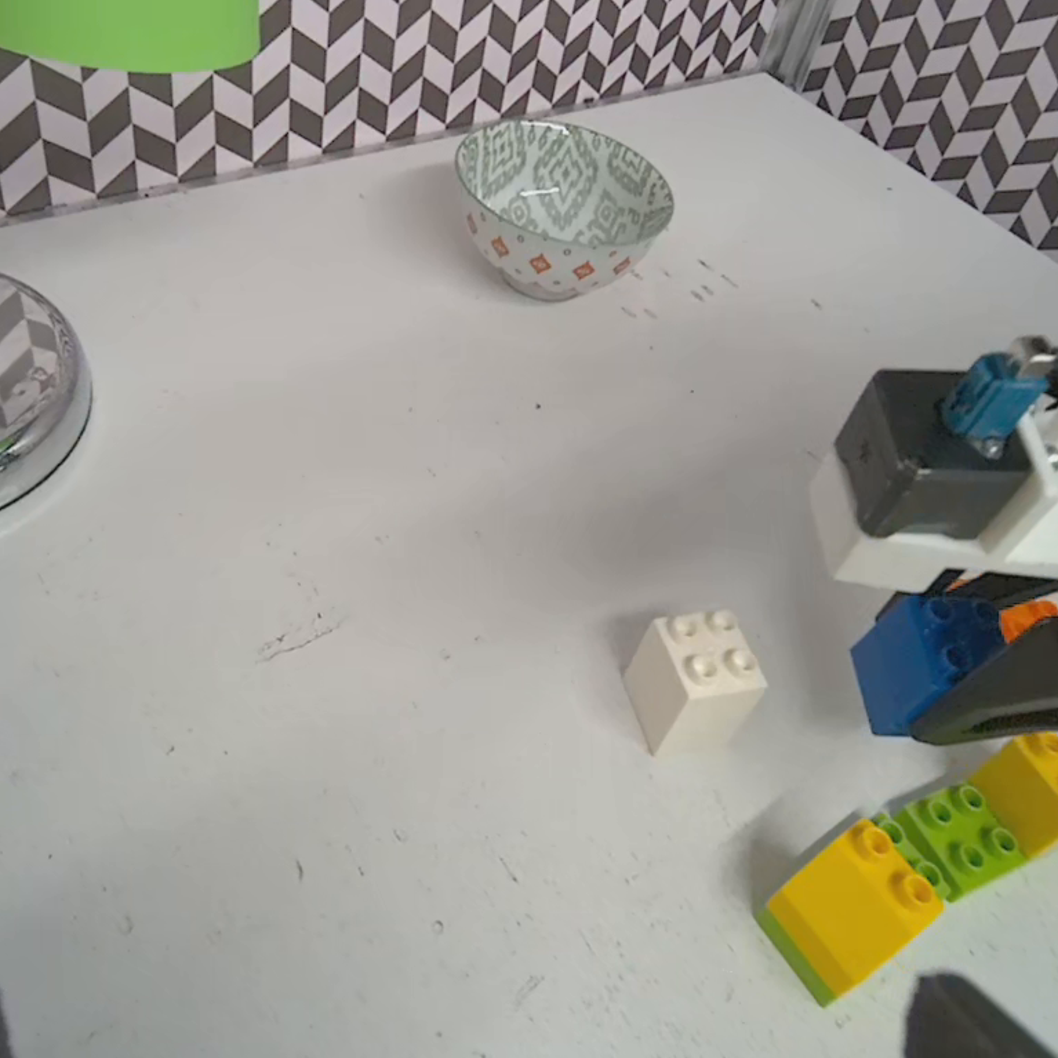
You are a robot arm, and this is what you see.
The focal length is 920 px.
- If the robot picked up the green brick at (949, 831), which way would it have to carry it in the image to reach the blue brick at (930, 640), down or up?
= up
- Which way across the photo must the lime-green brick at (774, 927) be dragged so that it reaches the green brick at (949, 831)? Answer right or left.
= right
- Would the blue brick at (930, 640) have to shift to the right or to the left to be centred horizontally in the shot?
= left
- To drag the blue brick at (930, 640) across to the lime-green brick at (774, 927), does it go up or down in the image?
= down
